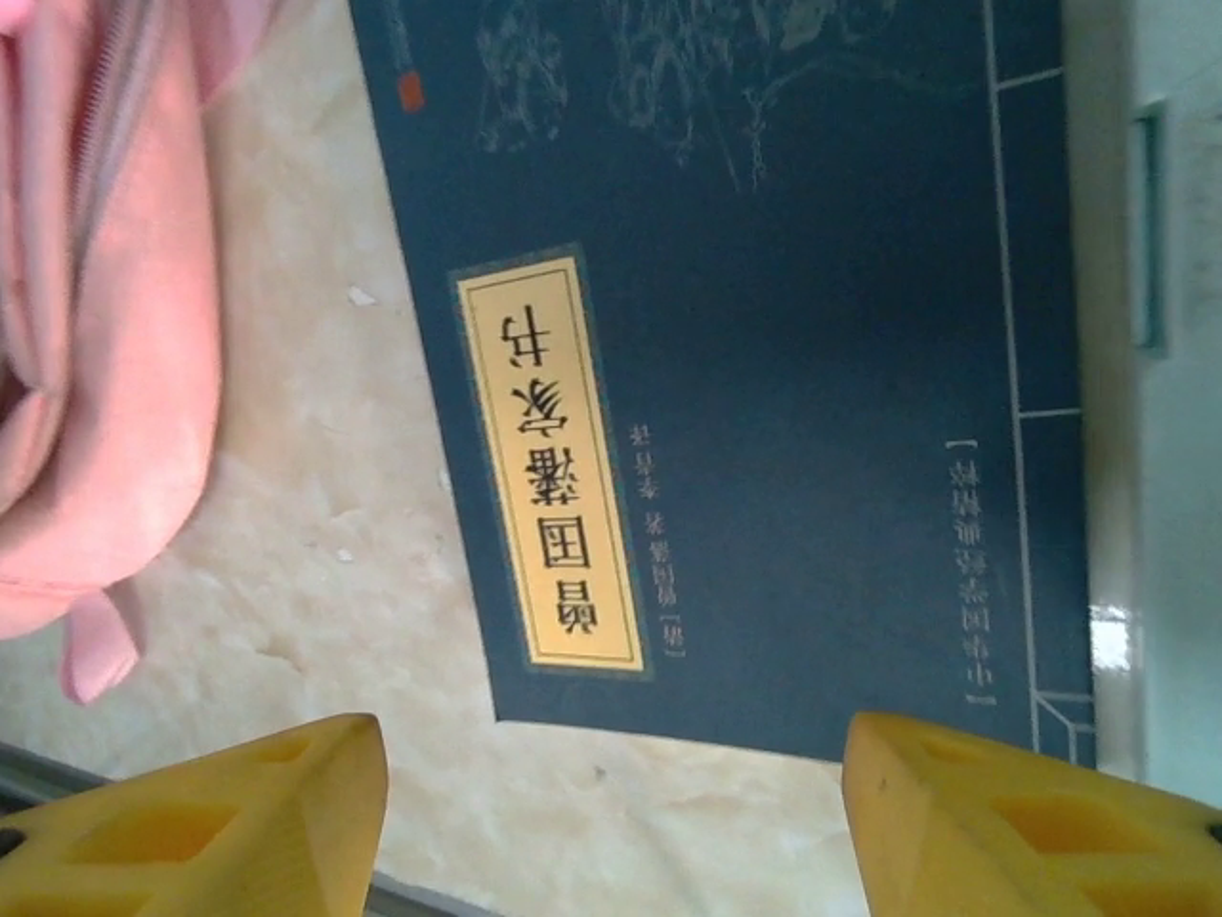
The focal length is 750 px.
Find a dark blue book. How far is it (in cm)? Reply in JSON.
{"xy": [736, 249], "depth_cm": 13.4}
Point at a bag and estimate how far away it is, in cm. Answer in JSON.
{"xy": [107, 258], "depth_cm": 19.8}
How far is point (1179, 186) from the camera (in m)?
0.09
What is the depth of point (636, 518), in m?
0.16
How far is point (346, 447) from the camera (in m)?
0.22
